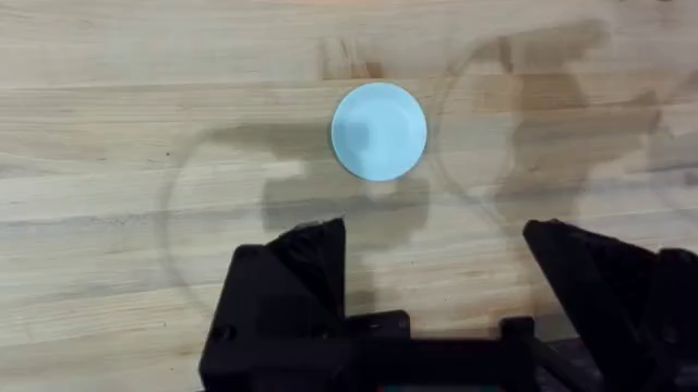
1. I need the actual distance from the counter at pixel (130, 163) to the point at (585, 143), not the on-screen one.
a) 55.7 cm
b) 6.7 cm
c) 13.5 cm
d) 27.4 cm
a)
2. Range to the counter at pixel (130, 163)?
a) 200.9 cm
b) 43.8 cm
c) 430.4 cm
d) 93.8 cm
b)
3. In this picture, how far from the camera is the point at (585, 143)?
a) 25.3 cm
b) 51.8 cm
b)
4. I'd like the distance from the camera to the point at (386, 244).
a) 102.8 cm
b) 23.7 cm
c) 11.4 cm
d) 49.3 cm
d)
5. Please tell me the depth of the point at (456, 213) as seen from the camera.
a) 83.6 cm
b) 50.3 cm
b)
6. The point at (497, 22) and the point at (325, 83): distance?
a) 55.4 cm
b) 22.5 cm
c) 35.3 cm
b)
7. Depth of the point at (497, 22) from the viewer?
a) 183.0 cm
b) 94.0 cm
c) 48.3 cm
c)
8. Distance of the point at (381, 179) from the lens?
a) 4.5 cm
b) 21.7 cm
c) 47.7 cm
d) 9.9 cm
c)
